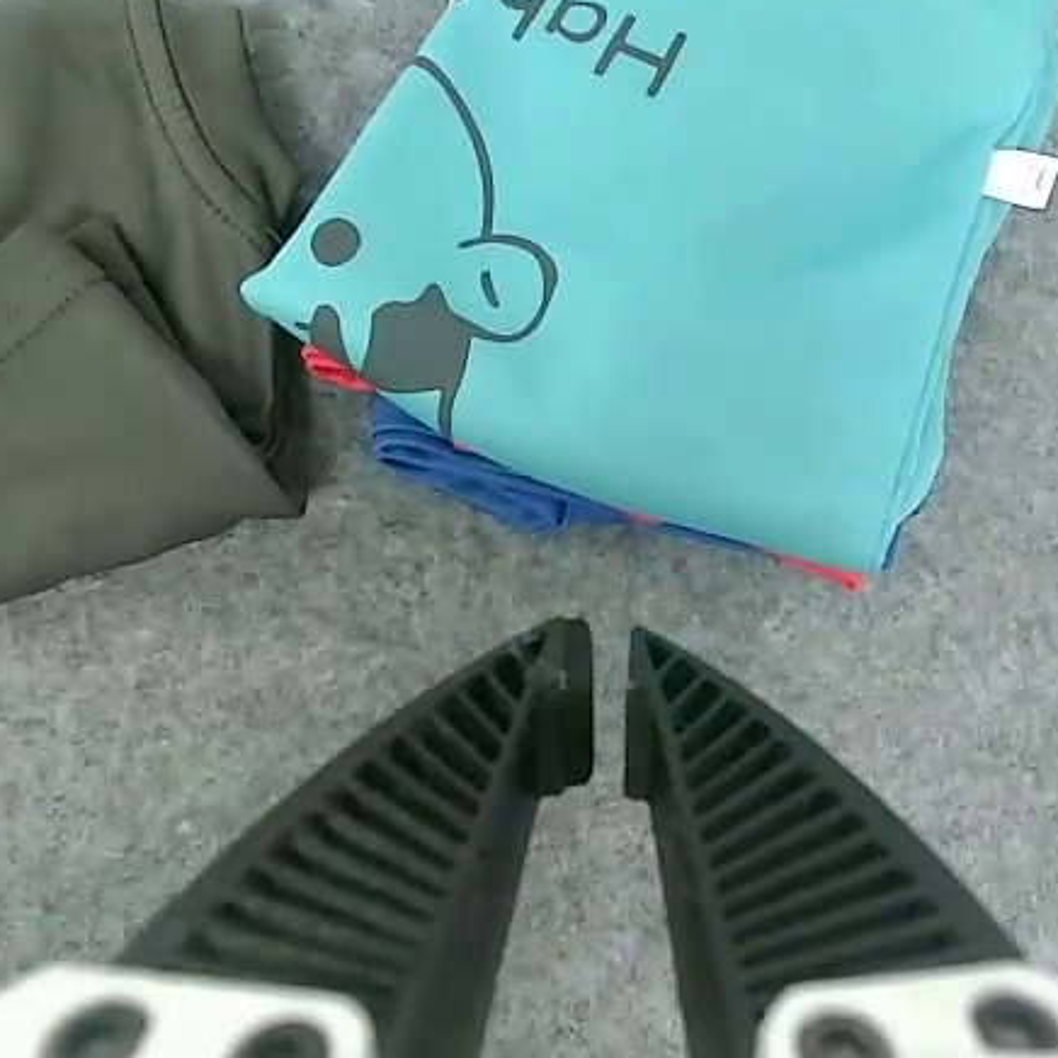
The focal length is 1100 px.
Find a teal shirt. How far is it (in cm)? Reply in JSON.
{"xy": [697, 234], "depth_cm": 23.7}
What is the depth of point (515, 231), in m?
0.235
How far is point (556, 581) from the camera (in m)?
0.288
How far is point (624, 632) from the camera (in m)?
0.291
